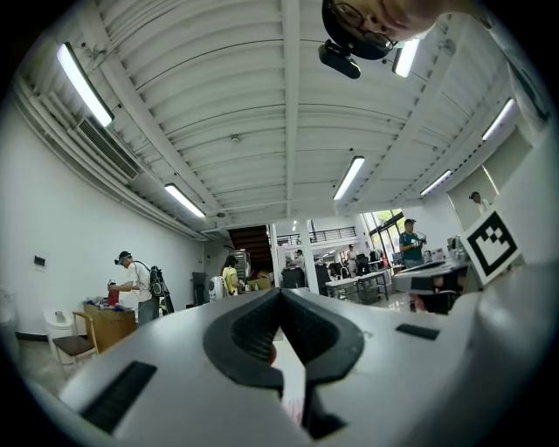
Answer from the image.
Need the farther of point (357, 296) and the ribbed white ceiling at (287, 106) from the camera. Answer in JSON.
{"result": "point (357, 296)"}
Tell me the distance from the camera to point (193, 185). Report lengths in m. Answer in JSON.
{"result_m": 2.12}
Of point (172, 271) and point (207, 154), which sits deeper in the scene? Answer in JSON.
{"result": "point (172, 271)"}
